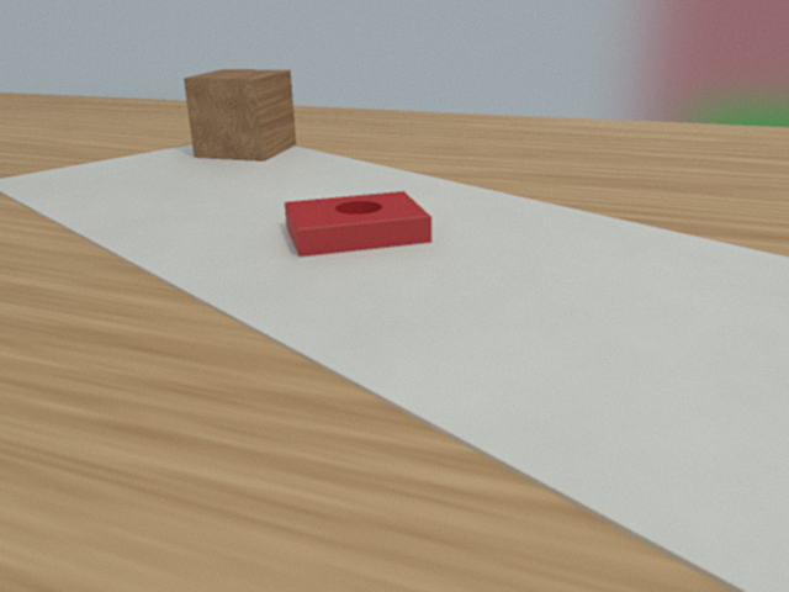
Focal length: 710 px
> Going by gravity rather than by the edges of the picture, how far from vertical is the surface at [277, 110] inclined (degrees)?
0°
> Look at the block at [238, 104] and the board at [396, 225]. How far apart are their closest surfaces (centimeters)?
16cm
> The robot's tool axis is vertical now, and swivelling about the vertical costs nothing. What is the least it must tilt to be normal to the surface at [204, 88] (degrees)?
90°
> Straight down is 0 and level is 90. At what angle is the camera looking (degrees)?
66°
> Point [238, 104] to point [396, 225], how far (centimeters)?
23cm
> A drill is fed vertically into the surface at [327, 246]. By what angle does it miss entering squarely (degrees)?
90°
